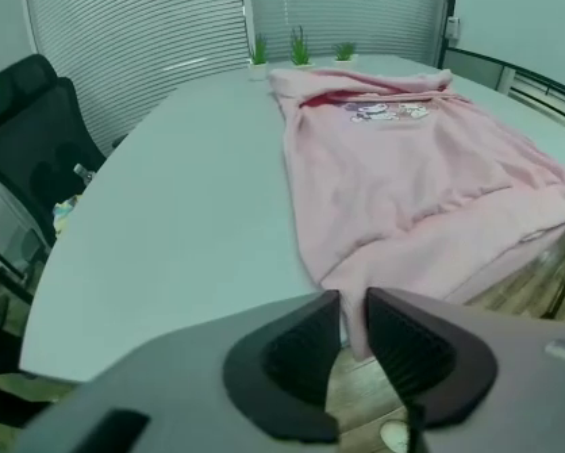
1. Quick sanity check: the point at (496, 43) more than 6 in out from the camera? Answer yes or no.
Yes
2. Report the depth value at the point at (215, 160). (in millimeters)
256 mm
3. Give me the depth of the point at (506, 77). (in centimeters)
75.1 cm
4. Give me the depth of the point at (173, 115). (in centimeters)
43.0 cm
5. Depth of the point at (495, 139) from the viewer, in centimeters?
15.8 cm
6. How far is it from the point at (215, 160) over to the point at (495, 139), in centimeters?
37.9 cm
